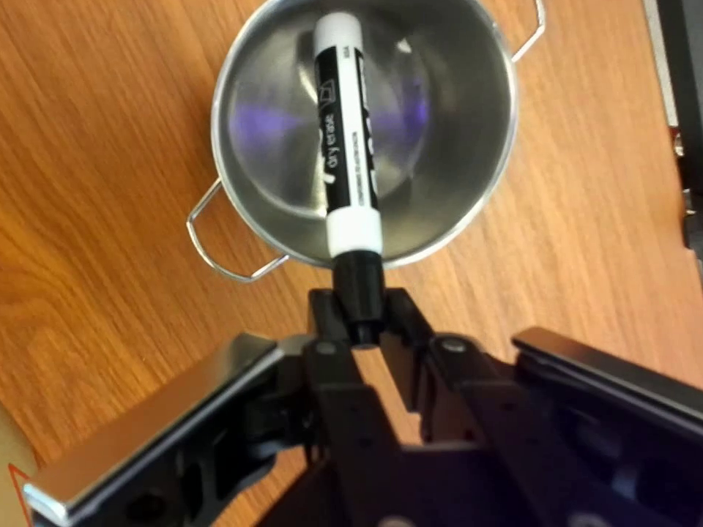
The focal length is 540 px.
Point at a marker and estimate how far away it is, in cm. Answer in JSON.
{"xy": [351, 220], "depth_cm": 16.9}
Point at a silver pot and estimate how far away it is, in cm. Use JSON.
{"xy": [439, 59], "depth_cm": 20.2}
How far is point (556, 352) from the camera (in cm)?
12.1
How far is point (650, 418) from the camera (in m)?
0.101
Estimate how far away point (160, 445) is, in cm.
9.4
